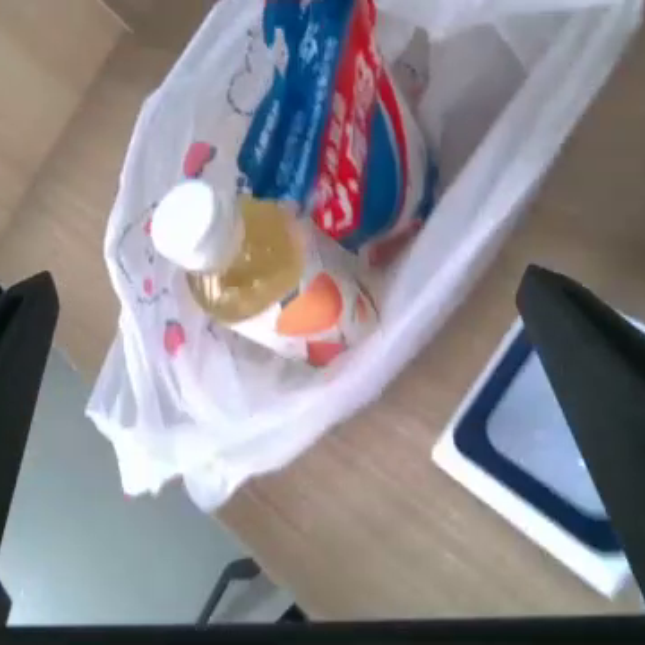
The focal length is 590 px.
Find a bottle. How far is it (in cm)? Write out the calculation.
Pixel: (271, 283)
Endpoints: (230, 326), (294, 218)
Apparent size = √((294 - 230)² + (326 - 218)²) = 126 px
Real size ≈ 6.7 cm
Distance from the camera = focal length · real size / apparent size = 590 · 6.7 / 126 = 31.4 cm
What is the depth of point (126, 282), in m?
0.370
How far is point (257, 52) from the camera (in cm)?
31.8
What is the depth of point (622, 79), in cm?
33.3
